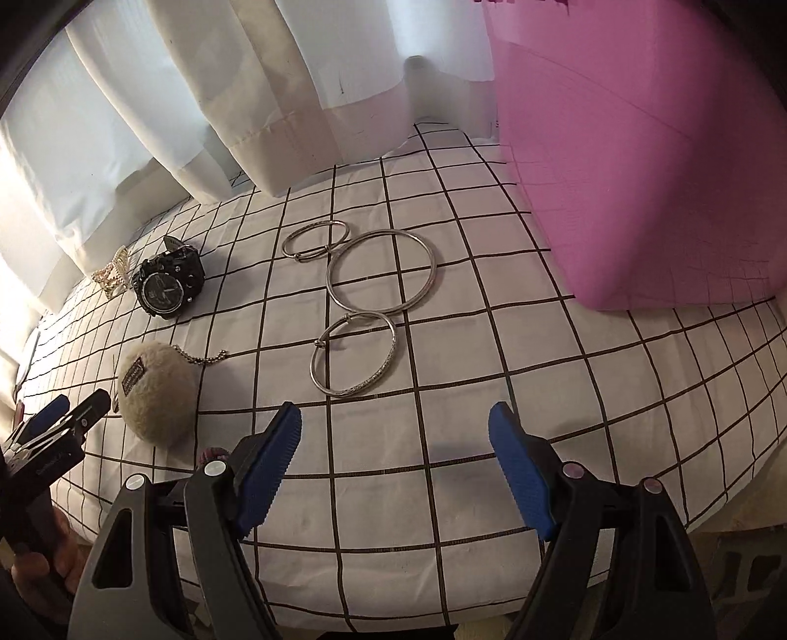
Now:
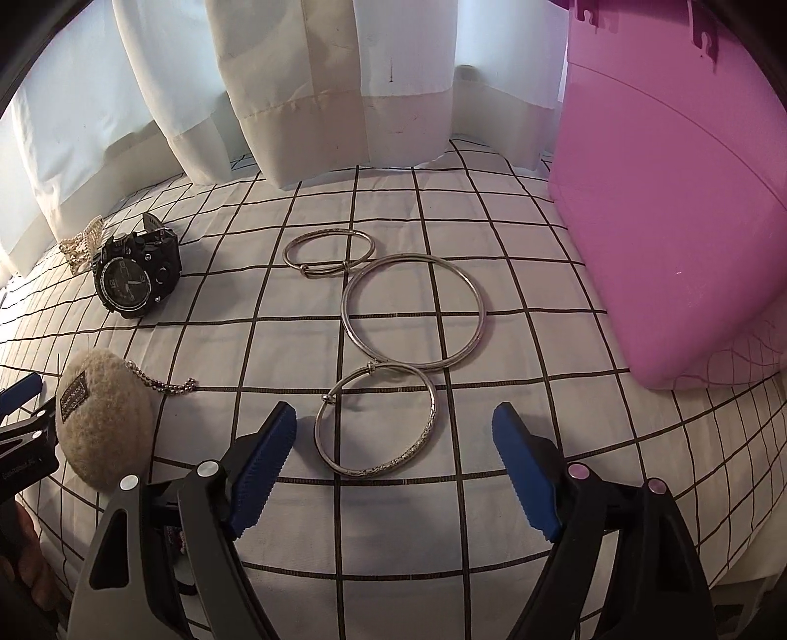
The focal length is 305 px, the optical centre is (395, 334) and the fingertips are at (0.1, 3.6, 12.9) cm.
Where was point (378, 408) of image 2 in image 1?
[355, 346]
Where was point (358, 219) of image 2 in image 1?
[337, 211]
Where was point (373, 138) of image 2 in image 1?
[340, 141]
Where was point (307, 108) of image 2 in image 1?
[280, 129]
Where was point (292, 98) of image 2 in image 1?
[266, 124]
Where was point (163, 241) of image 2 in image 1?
[186, 255]
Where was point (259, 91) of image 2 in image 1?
[239, 123]
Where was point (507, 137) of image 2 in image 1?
[461, 113]
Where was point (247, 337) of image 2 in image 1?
[261, 313]
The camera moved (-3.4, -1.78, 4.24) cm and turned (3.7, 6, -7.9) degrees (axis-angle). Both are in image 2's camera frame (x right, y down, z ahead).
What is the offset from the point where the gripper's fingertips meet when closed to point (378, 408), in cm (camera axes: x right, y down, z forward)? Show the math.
Same point in image 1: (355, 346)
Lens distortion: small
Corrected for the turn = (355, 346) rotated by (-3.7, -6, 7.9) degrees = (319, 358)
Parallax in x = 319 - 378 = -59 px
Pixels from centre = 319 - 395 = -76 px
Depth = (focal length * move right - pixels from centre * move ahead) / parallax = (305 * (-3.4) - (-76) * 4.24) / (-59) = (-1037 - (-322.24)) / (-59) = -714.76 / (-59) = 12.1 cm
Right of the camera = (x - centre x) * depth / focal length = (378 - 395) * 12.1 / 305 = -0.7 cm
Down from the camera = (y - centre y) * depth / focal length = (408 - 334) * 12.1 / 305 = 2.9 cm
Offset = (right, down, depth) - fingertips = (-0.7, 2.9, 12.1) - (0.1, 3.6, 12.9) = (-0.8, -0.7, -0.8) cm
If I closed now, would that point be between the fingertips? yes
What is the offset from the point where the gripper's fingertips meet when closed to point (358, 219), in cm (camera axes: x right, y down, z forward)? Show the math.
Same point in image 1: (337, 211)
Lens distortion: small
Corrected for the turn = (337, 211) rotated by (-3.7, -6, 7.9) degrees = (321, 222)
Parallax in x = 321 - 358 = -37 px
Pixels from centre = 321 - 395 = -74 px
Depth = (focal length * move right - pixels from centre * move ahead) / parallax = (305 * (-3.4) - (-74) * 4.24) / (-37) = (-1037 - (-313.76)) / (-37) = -723.24 / (-37) = 19.5 cm
Right of the camera ≈ -2.5 cm
Down from the camera ≈ -7.8 cm
Offset = (right, down, depth) - fingertips = (-2.5, -7.8, 19.5) - (0.1, 3.6, 12.9) = (-2.6, -11.4, 6.6) cm
If I closed now, would that point be between the fingertips? no
